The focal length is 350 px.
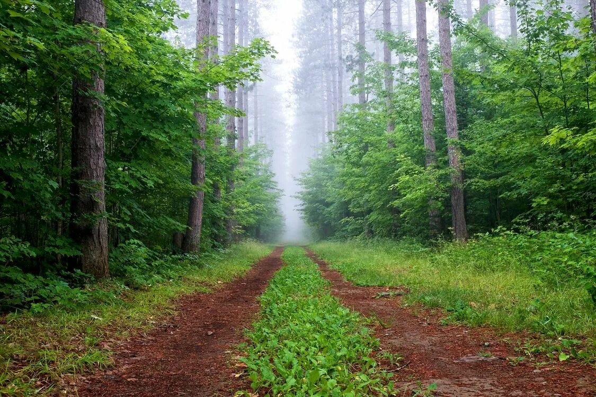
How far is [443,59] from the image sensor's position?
11.9 meters

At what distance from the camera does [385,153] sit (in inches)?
593

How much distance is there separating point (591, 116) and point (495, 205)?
18.4ft

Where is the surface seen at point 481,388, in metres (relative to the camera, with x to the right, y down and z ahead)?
(1.50, 1.55, 2.86)

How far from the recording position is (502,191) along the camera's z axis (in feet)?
40.0

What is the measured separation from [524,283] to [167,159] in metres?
8.10

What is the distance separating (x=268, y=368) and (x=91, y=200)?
4.87 meters

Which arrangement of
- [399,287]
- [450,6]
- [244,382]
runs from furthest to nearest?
[450,6]
[399,287]
[244,382]

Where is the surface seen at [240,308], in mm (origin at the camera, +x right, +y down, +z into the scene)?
(-1059, 2016, 6422)

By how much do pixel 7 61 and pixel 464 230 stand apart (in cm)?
1221

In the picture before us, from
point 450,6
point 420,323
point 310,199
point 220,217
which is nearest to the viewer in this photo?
point 420,323

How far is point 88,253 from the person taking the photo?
6.21m

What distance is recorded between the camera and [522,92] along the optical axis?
28.9 ft

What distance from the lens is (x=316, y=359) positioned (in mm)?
3418

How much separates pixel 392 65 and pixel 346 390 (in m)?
16.5

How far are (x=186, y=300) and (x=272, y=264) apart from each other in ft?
23.8

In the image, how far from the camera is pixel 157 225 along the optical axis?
29.8 ft

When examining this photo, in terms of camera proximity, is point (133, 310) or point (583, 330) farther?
point (133, 310)

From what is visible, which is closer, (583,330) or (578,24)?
(583,330)

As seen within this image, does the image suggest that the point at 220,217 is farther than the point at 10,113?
Yes

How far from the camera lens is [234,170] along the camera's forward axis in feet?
53.8

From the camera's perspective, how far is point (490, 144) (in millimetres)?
9242

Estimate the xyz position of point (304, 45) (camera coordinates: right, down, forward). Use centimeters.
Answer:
(79, -1759, 4016)
